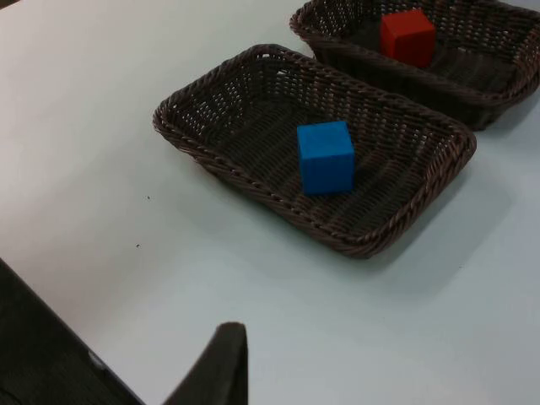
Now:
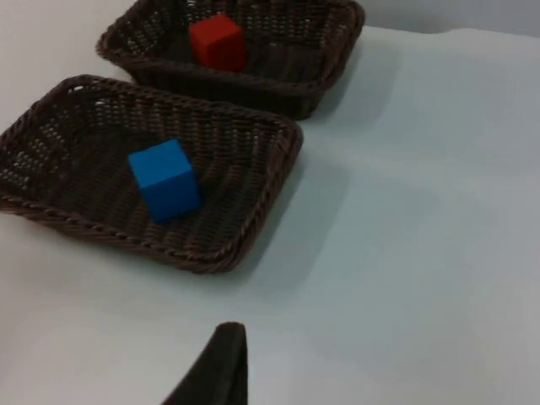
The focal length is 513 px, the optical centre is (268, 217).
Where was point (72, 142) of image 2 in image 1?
[248, 104]
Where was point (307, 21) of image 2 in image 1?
[505, 33]
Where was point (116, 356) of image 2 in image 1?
[243, 304]
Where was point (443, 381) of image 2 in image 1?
out of view
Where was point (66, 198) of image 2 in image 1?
[231, 153]
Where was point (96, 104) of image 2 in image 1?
[278, 73]
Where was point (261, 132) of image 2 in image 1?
[431, 132]
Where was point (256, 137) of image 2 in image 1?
[424, 137]
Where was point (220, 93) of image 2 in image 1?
[397, 86]
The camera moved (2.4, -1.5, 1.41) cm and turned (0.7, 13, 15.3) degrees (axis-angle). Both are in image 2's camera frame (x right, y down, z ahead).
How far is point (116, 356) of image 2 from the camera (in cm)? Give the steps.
Same point in image 1: (243, 304)
Lens distortion: small
With the camera's turn undone = (243, 304) rotated by (-0.7, -13, -15.3) degrees = (150, 333)
Disparity in x = 150 - 116 = 34 px
Pixels from centre = 150 - 268 = -118 px
Depth = (focal length * move right - pixels from centre * move ahead) / disparity = (513 * 2.4 - (-118) * 1.41) / 34 = (1231.2 - (-166.38)) / 34 = 1397.58 / 34 = 41.1 cm
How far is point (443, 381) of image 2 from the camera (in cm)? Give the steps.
Same point in image 1: out of view, so can't triangulate
Estimated depth ~ 39.0 cm
